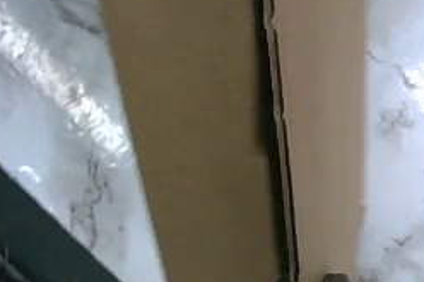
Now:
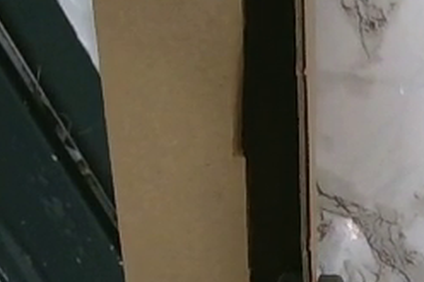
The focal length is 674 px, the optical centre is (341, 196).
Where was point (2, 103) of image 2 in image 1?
out of view
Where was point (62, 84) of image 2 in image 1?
[35, 254]
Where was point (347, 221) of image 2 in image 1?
out of view
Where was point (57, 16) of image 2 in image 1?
[16, 193]
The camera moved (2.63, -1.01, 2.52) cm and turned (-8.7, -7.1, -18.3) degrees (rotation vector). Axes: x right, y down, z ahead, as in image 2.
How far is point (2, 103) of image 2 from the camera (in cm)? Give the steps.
Same point in image 1: out of view, so can't triangulate
Depth ≈ 29.3 cm
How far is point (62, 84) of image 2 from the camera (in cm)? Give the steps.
Same point in image 1: (35, 254)
Lens distortion: small
With the camera's turn undone = (35, 254) rotated by (8.7, 7.1, 18.3) degrees = (141, 70)
Disparity in x = 141 - 62 = 79 px
Pixels from centre = 141 - 341 = -200 px
Depth = (focal length · move right - pixels from centre · move ahead) / disparity = (674 · 2.63 - (-200) · 2.52) / 79 = (1772.62 - (-504)) / 79 = 2276.62 / 79 = 28.8 cm
